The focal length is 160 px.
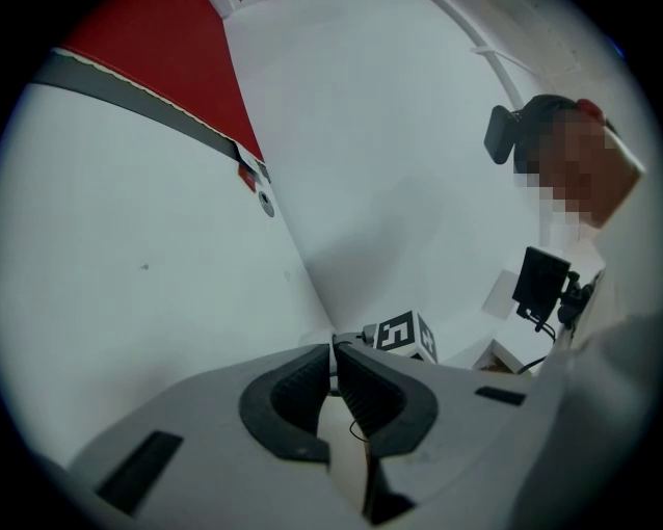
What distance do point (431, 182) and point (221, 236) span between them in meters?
0.637

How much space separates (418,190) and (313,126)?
1.375 feet

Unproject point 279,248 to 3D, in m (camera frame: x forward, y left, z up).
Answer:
(0.342, 0.118, 0.036)

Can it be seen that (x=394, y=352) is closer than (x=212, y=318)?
No

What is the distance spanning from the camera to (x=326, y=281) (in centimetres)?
53.6

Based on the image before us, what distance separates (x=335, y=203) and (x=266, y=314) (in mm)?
397

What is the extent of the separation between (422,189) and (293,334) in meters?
0.589

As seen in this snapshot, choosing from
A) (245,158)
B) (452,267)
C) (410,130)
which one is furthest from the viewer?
(452,267)

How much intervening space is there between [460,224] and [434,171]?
23.3cm

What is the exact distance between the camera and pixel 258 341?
0.546ft

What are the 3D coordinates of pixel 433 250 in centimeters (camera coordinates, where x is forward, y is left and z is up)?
(52.4, -38.4, 5.3)

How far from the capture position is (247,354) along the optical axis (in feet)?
0.464

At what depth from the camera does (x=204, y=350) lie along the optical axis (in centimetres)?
9.7

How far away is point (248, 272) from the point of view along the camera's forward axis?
0.203 metres

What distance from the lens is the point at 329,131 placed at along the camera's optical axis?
0.424m

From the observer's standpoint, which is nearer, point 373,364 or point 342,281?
point 373,364

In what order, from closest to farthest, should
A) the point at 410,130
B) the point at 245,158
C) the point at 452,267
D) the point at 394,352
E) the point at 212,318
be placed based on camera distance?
the point at 212,318, the point at 394,352, the point at 245,158, the point at 410,130, the point at 452,267

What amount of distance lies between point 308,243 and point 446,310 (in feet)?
2.115

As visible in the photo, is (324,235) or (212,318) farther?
(324,235)

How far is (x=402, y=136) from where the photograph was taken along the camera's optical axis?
1.408 feet

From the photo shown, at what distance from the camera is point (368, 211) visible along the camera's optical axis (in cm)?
48.9

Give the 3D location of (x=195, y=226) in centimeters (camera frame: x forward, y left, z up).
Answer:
(13.2, 14.2, 4.1)

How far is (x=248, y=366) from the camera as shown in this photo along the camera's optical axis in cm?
6.7
